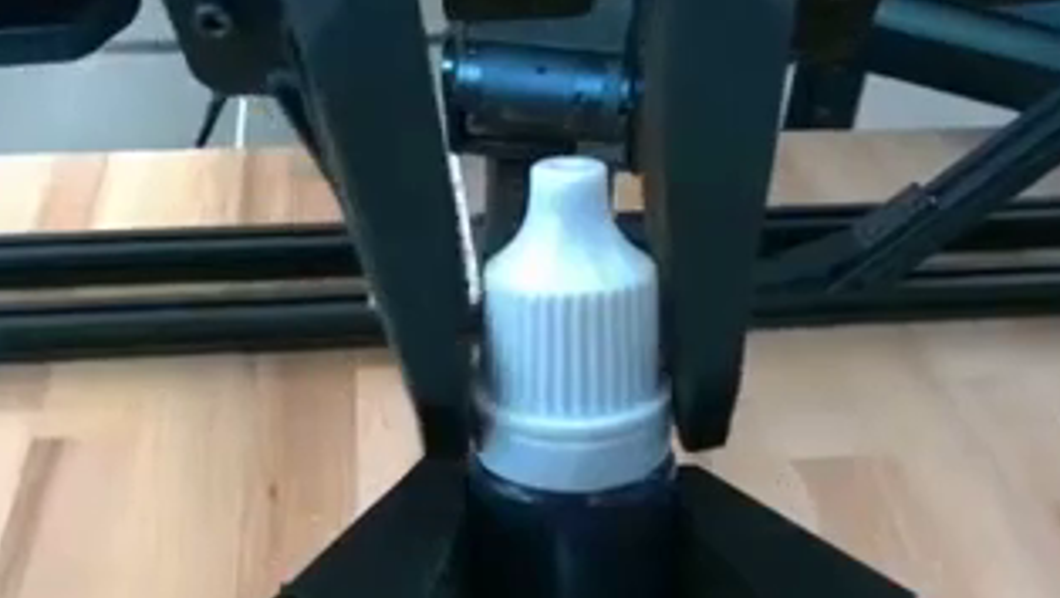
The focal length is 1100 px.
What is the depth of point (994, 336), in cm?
50.4
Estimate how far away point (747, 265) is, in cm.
9.0
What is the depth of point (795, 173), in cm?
59.3
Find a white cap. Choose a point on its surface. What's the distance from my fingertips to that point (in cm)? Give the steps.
Where the fingertips would meet: pixel (566, 505), depth ≈ 11.0 cm
White cap: pixel (572, 407), depth ≈ 8.5 cm
Forward = object depth − fingertip depth = 8.5 − 11.0 = -2.5 cm
Right of the fingertips ≈ -0.2 cm
Down from the fingertips ≈ -1.2 cm
Distance = √(forward² + right² + down²) = √((-2.5)² + (-0.2)² + (-1.2)²) = 2.8 cm
